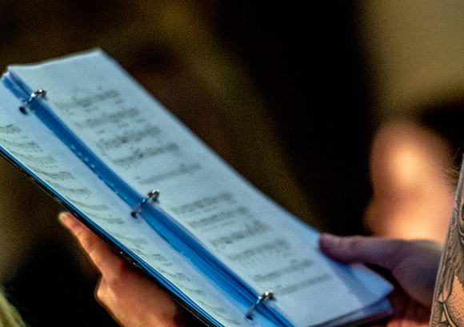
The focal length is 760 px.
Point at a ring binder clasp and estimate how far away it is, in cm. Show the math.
Pixel: (144, 201)
Opposite edges: (130, 213), (158, 190)
Size in the image = √((158 − 130)² + (213 − 190)²) = 36 px
Actual size ≈ 2.3 cm
Depth = focal length × actual size / size in the image = 760 × 2.3 / 36 = 48.6 cm
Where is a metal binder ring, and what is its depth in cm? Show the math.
Pixel: (258, 302)
Opposite edges: (245, 316), (272, 292)
Size in the image = √((272 − 245)² + (316 − 292)²) = 36 px
Actual size ≈ 2.3 cm
Depth = focal length × actual size / size in the image = 760 × 2.3 / 36 = 48.6 cm
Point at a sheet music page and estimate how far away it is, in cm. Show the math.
Pixel: (198, 189)
Opposite edges: (42, 65), (349, 311)
Size in the image = √((349 − 42)² + (311 − 65)²) = 393 px
Actual size ≈ 27.0 cm
Depth = focal length × actual size / size in the image = 760 × 27.0 / 393 = 52.2 cm
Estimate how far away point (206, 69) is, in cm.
66.3
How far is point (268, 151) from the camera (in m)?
0.61
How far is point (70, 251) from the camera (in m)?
0.49
